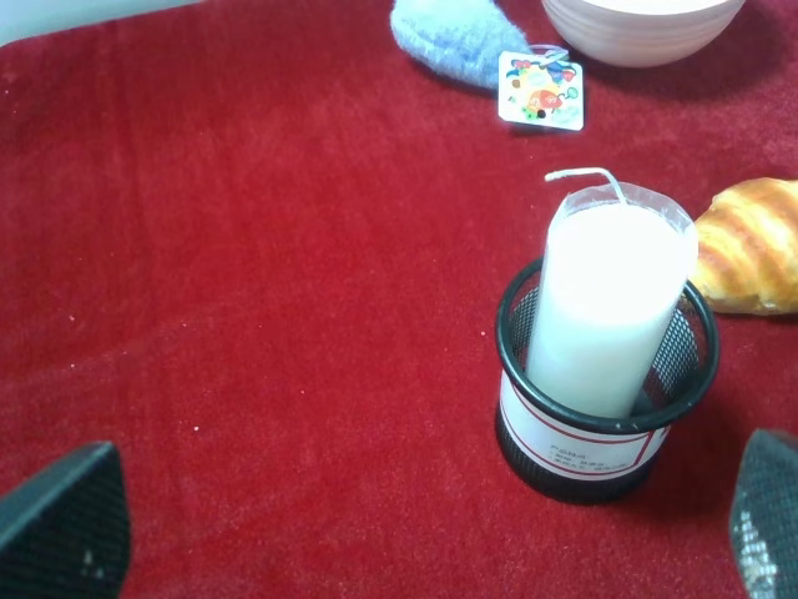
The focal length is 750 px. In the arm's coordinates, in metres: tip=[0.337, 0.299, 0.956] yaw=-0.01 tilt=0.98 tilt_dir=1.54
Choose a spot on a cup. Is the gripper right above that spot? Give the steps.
Cup: pixel (586, 438)
Spot straight below the gripper: below the image
Offset right in the image ≈ 0.073 m
Offset up in the image ≈ 0.078 m
Image right, in the arm's axes = (cos(yaw), sin(yaw)) = (cos(-0.01), sin(-0.01)) = (1.000, -0.010)
Image up, in the arm's axes = (-sin(yaw), cos(yaw)) = (0.010, 1.000)
Move = offset right × image right + offset up × image up = 0.073 × (1.000, -0.010) + 0.078 × (0.010, 1.000) = (0.074, 0.077) m
Goal = tip + move = (0.337, 0.299) + (0.074, 0.077) = (0.411, 0.376) m
Length of the move = √(0.074² + 0.077²) = 0.107 m
Lined up (within 0.02 m)? 0.107 ≥ 0.02, so no
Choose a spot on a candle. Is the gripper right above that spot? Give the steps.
Candle: pixel (612, 307)
Spot straight below the gripper: below the image
Offset right in the image ≈ 0.070 m
Offset up in the image ≈ 0.098 m
Image right, in the arm's axes = (cos(yaw), sin(yaw)) = (cos(-0.01), sin(-0.01)) = (1.000, -0.010)
Image up, in the arm's axes = (-sin(yaw), cos(yaw)) = (0.010, 1.000)
Move = offset right × image right + offset up × image up = 0.070 × (1.000, -0.010) + 0.098 × (0.010, 1.000) = (0.071, 0.097) m
Goal = tip + move = (0.337, 0.299) + (0.071, 0.097) = (0.408, 0.396) m
Length of the move = √(0.071² + 0.097²) = 0.120 m
Lined up (within 0.02 m)? 0.120 ≥ 0.02, so no
